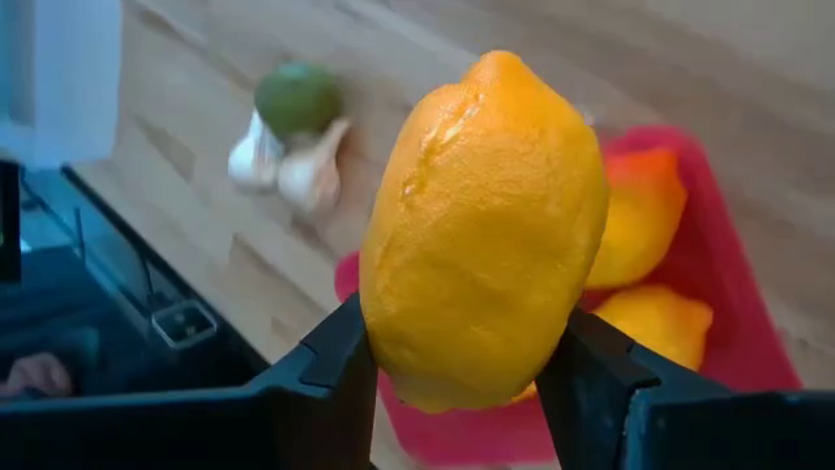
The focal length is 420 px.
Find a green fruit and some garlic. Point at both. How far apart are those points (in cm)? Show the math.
Green fruit: pixel (296, 92), depth ≈ 26.5 cm
Garlic: pixel (308, 175), depth ≈ 27.8 cm
Gap across the image ≈ 5.1 cm
Depth gap = 27.8 − 26.5 = 1.3 cm
Distance = √(gap across the image² + depth gap²) = √(5.1² + 1.3²) = 5.3 cm
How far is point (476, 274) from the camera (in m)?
0.073
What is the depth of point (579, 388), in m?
0.074
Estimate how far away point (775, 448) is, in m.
0.039
